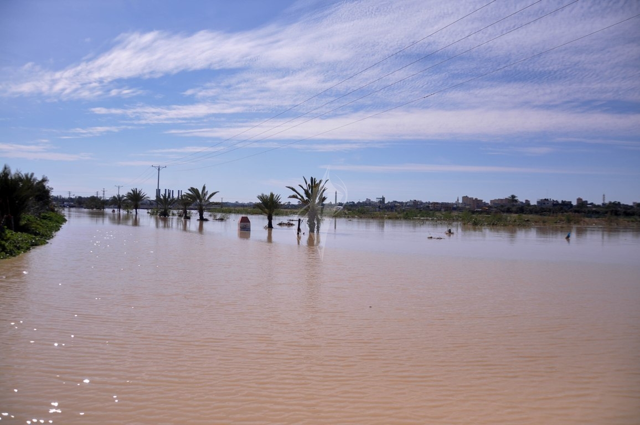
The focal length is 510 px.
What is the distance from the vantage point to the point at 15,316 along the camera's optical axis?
25.2ft

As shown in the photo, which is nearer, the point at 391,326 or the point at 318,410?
the point at 318,410

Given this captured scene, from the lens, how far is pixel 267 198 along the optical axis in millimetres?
37594

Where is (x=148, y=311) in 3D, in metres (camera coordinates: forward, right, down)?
(8.34, -2.82, 1.63)

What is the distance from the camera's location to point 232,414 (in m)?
4.57

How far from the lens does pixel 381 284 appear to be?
1197 cm

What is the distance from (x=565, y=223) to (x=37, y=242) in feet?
199

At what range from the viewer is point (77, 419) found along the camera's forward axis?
437 cm

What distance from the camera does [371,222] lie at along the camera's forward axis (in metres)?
60.4

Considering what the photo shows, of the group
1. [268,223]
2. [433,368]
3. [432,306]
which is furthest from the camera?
[268,223]

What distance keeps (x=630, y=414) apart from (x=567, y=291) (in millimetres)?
7521

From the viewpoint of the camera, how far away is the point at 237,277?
12.3 m

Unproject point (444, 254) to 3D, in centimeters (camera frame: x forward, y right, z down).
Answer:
(2041, 498, 170)

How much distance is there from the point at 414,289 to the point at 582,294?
3830mm

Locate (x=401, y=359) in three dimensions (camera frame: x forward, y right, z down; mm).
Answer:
(6371, 1021, 1839)

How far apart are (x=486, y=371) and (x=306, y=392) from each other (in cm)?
227

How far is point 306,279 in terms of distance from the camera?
12.5 m

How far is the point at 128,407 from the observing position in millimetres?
4637

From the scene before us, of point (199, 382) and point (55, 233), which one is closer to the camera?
point (199, 382)

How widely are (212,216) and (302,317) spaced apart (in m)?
58.0

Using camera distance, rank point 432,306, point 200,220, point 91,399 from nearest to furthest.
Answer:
point 91,399
point 432,306
point 200,220

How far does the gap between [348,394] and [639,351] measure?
4634mm
